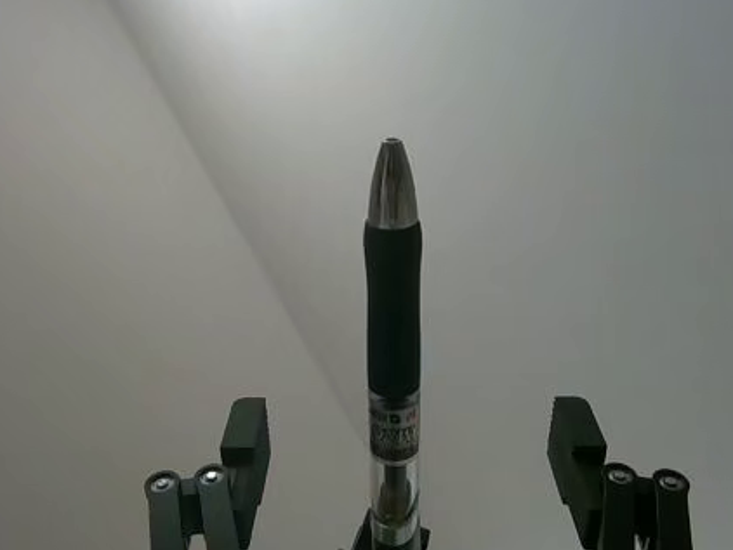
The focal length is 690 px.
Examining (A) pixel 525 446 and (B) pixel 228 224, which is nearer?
(A) pixel 525 446

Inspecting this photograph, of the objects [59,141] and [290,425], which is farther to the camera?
[290,425]

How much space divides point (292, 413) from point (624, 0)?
610 mm

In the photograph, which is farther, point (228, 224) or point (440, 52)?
point (228, 224)

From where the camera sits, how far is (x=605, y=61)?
1.406 ft

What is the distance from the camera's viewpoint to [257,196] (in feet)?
2.931

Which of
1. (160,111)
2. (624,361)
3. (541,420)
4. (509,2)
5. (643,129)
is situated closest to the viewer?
(643,129)

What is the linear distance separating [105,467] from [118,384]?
85 millimetres

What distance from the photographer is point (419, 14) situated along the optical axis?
1.749 feet

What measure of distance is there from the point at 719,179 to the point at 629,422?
9.13 inches

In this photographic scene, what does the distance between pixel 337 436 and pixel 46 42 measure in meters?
0.578

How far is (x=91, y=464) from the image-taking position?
674 mm

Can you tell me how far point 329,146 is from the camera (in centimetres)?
71.4

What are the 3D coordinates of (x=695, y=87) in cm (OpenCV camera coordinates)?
(19.0, -10.8, 39.1)

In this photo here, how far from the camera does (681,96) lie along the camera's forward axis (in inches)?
15.75

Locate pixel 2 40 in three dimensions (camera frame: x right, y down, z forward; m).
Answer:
(-0.379, -0.244, 0.705)

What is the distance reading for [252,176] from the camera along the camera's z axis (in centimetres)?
88.7

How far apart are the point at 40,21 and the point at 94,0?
77mm

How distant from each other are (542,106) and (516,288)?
0.170 meters

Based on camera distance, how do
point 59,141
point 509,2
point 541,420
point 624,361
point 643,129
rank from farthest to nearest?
point 59,141, point 541,420, point 624,361, point 509,2, point 643,129

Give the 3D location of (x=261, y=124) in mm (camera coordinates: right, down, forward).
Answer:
(-124, -178, 805)

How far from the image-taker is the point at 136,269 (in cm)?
75.2

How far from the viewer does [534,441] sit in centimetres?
66.9
